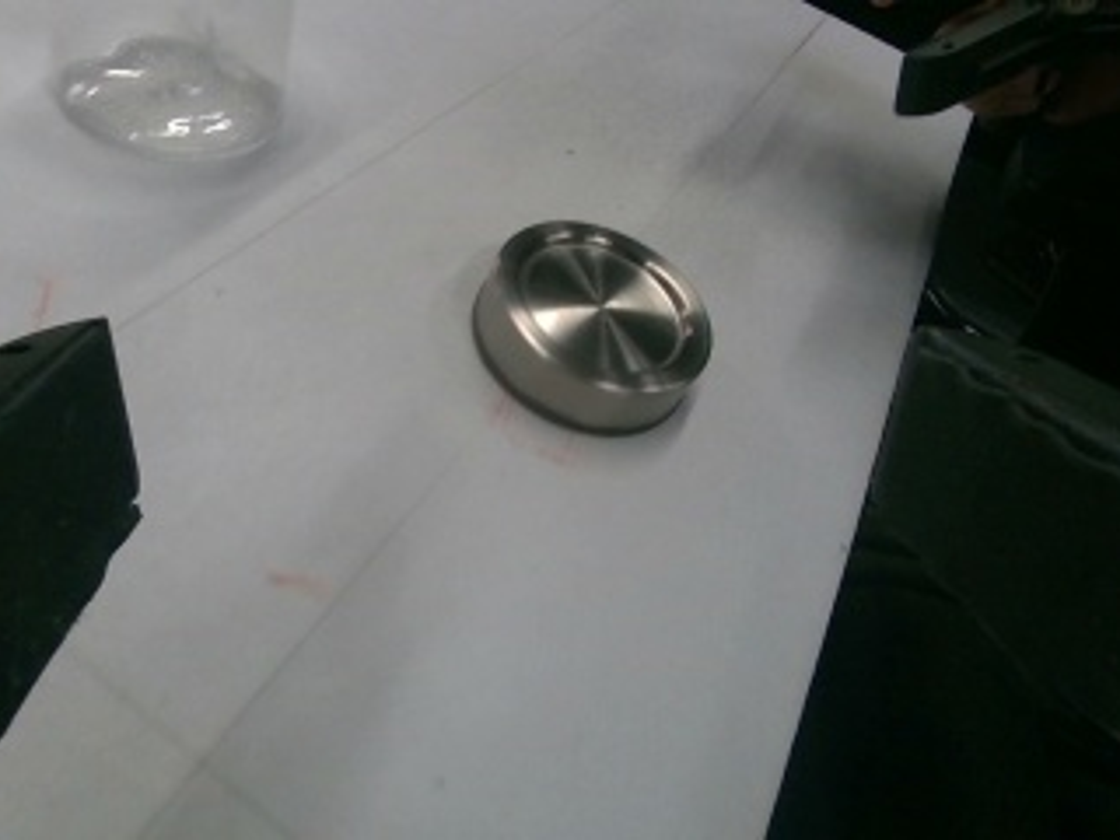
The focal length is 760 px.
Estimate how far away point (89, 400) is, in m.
0.079
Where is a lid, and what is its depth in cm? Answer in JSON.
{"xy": [593, 323], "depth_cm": 22.7}
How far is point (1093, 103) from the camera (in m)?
0.293
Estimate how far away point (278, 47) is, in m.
0.300
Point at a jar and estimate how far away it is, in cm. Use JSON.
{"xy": [173, 89], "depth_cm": 26.9}
